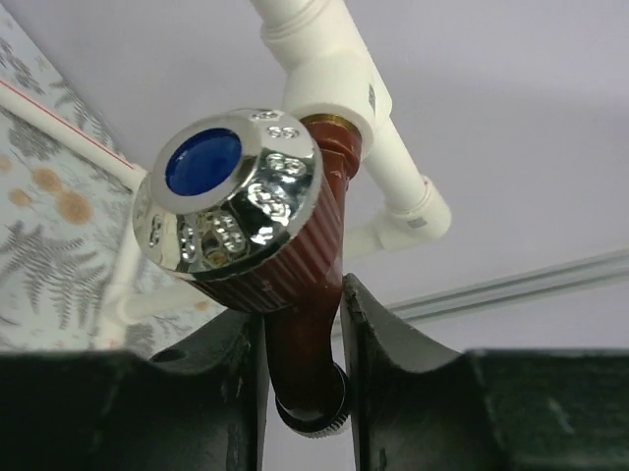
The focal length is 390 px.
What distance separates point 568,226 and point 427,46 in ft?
0.989

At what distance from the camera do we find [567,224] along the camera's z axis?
50.1 cm

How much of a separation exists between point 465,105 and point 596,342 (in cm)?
33.1

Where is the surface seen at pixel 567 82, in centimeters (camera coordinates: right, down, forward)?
(27.2, -16.4, 40.6)

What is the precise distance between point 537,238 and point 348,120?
0.481m

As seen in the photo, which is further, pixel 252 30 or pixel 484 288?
pixel 484 288

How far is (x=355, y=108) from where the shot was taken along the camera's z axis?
0.138 metres

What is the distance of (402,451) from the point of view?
0.198ft

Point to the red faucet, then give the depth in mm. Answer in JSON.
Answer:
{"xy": [295, 281], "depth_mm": 87}

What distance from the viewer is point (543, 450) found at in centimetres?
2.9

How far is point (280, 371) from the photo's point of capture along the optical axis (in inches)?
4.25

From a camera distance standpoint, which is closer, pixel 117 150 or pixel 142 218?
pixel 142 218

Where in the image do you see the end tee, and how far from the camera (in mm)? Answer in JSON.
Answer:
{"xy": [329, 92], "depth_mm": 136}

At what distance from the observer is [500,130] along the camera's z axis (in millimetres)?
446

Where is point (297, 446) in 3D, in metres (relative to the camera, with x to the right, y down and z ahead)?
(-0.022, 0.300, 0.545)

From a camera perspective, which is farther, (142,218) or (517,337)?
(517,337)

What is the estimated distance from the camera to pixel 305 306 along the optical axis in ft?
0.326

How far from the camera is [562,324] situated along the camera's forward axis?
501 mm

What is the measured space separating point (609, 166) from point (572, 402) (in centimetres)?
54.1
